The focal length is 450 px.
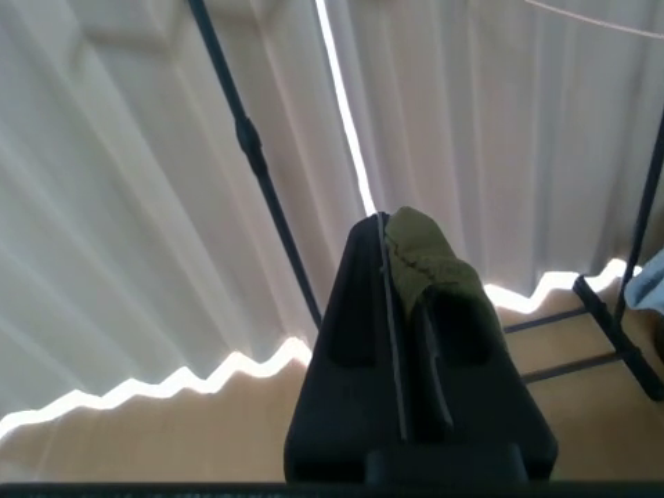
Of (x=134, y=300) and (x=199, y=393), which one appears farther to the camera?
(x=199, y=393)

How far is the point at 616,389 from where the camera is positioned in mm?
1086

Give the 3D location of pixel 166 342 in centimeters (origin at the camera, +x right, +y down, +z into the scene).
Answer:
(-46.4, 26.4, 130.8)

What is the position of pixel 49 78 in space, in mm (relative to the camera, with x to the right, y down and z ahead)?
(-506, -307, 839)

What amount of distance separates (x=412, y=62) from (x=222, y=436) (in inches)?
43.01

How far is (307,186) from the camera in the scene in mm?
1070

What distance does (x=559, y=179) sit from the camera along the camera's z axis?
1.090m

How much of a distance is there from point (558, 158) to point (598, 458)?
70.3 centimetres

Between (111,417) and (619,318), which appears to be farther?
(111,417)

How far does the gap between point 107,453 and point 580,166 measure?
1.517 m

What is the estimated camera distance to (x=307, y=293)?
96.3 centimetres

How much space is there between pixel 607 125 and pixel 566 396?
667 mm

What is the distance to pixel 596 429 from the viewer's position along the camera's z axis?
3.393 feet

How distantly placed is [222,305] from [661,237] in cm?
123.8

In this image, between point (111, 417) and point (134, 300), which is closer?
point (134, 300)

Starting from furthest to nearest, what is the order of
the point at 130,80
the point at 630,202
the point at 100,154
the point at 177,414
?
the point at 177,414, the point at 630,202, the point at 100,154, the point at 130,80

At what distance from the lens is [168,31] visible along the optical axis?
2.606ft

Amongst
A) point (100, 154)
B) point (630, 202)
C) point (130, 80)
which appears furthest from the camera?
point (630, 202)

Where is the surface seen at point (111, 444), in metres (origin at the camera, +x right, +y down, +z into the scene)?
(-0.648, 0.578, 1.369)

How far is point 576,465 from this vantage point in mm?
993

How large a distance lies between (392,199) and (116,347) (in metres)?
0.894

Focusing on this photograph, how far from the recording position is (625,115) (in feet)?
3.165

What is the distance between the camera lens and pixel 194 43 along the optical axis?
78.4cm
